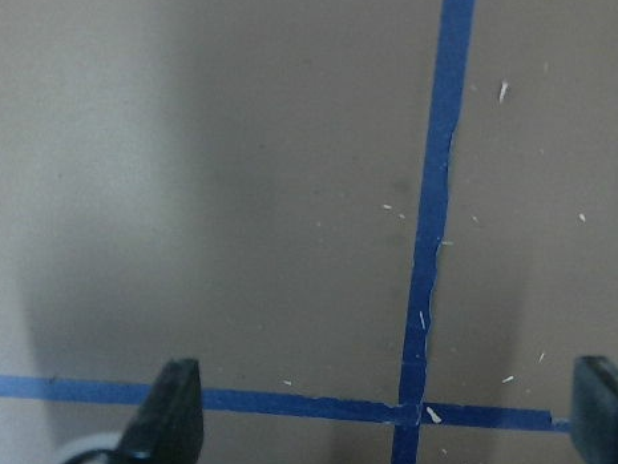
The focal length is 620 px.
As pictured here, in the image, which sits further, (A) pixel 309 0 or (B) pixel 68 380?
(B) pixel 68 380

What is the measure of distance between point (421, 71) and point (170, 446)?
0.14 meters

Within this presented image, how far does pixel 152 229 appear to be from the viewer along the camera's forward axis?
0.23m

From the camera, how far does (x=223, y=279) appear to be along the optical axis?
0.23 meters

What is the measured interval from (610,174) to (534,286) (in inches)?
1.84

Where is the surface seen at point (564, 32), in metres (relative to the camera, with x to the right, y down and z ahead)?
(0.080, -0.063, 0.190)

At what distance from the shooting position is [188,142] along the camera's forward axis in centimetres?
21.3

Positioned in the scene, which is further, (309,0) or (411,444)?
(411,444)

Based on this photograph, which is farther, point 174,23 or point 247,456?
point 247,456

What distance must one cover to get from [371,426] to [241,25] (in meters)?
0.16

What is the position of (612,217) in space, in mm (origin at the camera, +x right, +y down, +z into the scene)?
(104, -5, 209)

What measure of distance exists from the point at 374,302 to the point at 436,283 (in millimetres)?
24

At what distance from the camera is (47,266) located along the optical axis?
0.23m

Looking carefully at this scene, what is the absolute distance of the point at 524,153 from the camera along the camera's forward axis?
204mm

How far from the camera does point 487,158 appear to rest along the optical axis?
20.6cm

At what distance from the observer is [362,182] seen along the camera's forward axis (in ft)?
0.70

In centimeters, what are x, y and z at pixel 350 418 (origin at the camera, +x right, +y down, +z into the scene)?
(1.6, 7.3, 24.6)

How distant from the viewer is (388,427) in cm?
24.6

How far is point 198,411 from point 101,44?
12.5 centimetres

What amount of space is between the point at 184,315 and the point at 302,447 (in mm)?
72

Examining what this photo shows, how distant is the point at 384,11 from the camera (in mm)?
192
